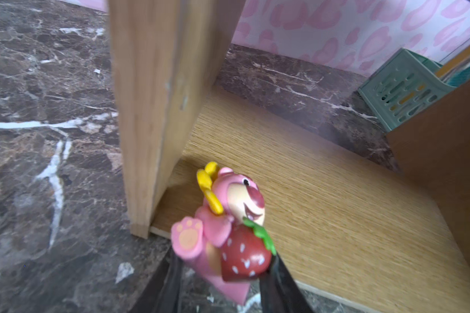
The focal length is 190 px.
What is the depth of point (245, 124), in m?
0.193
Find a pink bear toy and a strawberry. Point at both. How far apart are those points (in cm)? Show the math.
Pink bear toy: at (200, 233), depth ≈ 8.3 cm
Strawberry: at (246, 255), depth ≈ 7.4 cm
Offset in the image plane ≈ 1.9 cm
Depth offset = 8.3 - 7.4 = 0.9 cm
Distance = sqrt(offset in the image plane^2 + depth offset^2) = sqrt(1.9^2 + 0.9^2) = 2.1 cm
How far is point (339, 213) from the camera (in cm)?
17.1
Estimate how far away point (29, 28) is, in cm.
19.4
